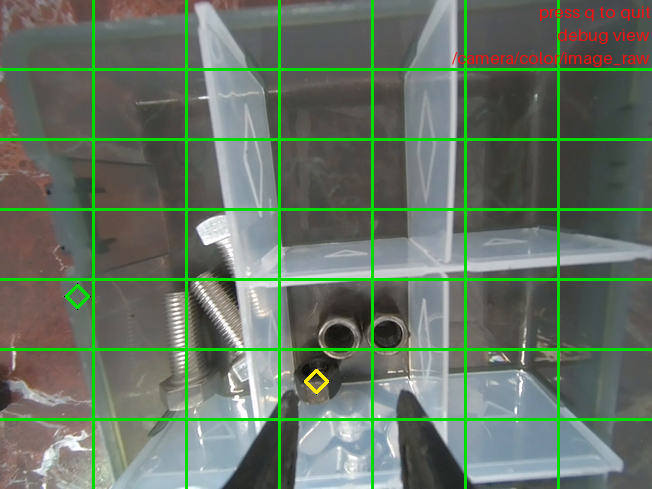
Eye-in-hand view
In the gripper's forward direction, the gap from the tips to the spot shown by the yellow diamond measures 0.028 meters.
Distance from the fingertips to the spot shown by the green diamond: 0.101 meters.
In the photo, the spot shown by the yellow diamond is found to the left of the gripper.
